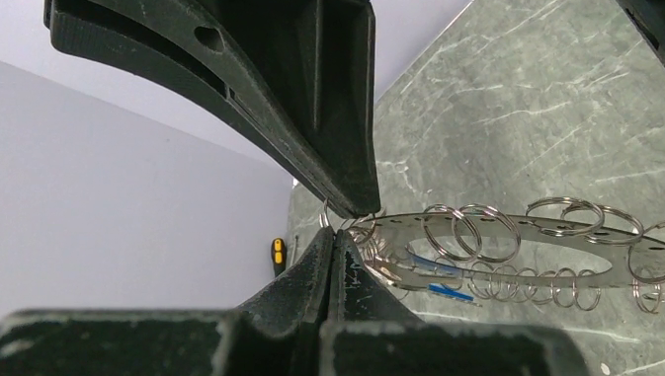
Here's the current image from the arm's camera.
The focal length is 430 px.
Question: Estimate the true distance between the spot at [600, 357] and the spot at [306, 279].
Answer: 314 millimetres

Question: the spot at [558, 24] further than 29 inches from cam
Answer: no

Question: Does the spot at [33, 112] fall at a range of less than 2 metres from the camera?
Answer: yes

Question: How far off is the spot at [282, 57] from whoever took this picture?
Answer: 149 millimetres

